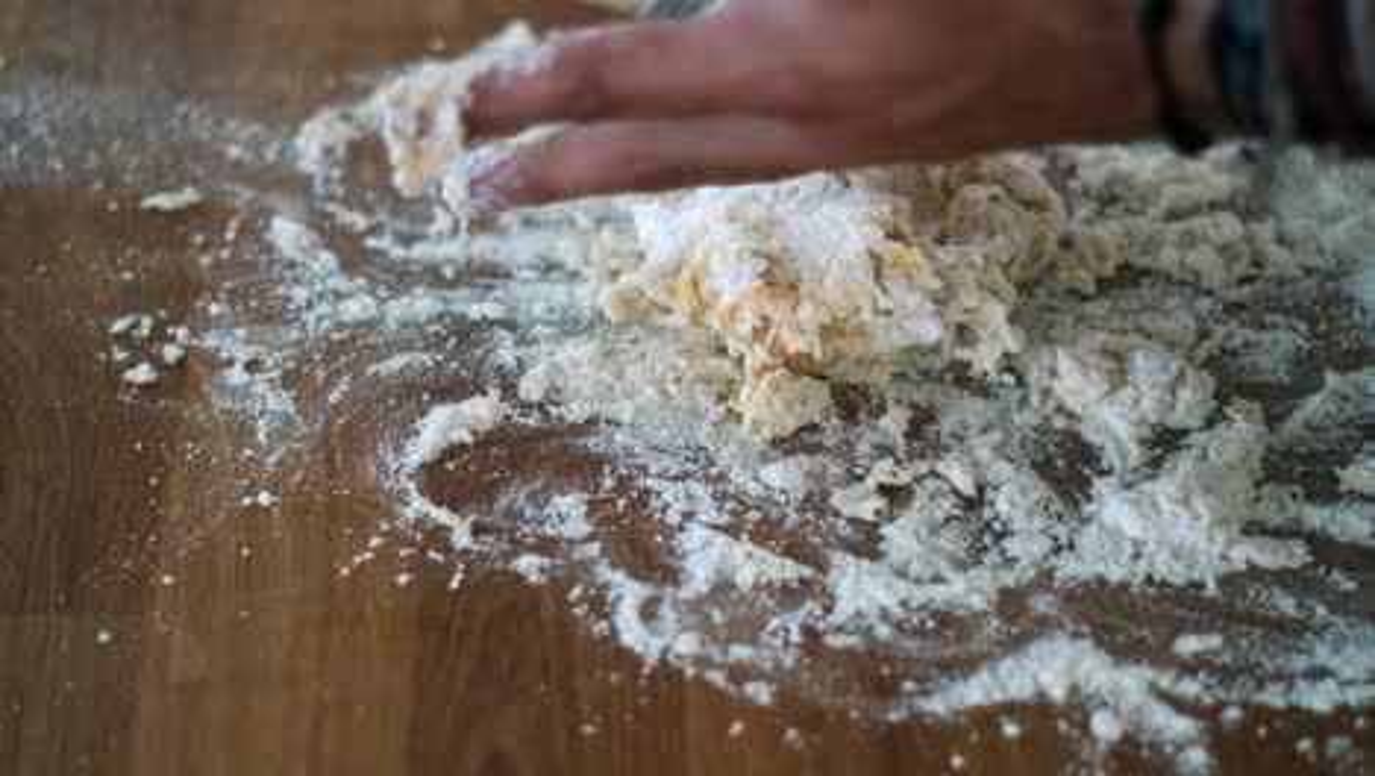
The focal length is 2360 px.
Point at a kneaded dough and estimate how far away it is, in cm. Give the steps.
Position in the image: (844, 274)
Edges: (603, 304), (1050, 251)
Apparent span = √((1050 − 603)² + (304 − 251)²) = 450 px
Physical span ≈ 10.5 cm
Distance = focal length × physical span ÷ apparent span = 2360 × 10.5 ÷ 450 = 55.1 cm
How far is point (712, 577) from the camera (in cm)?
51.7
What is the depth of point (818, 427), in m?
0.546
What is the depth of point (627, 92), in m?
0.487
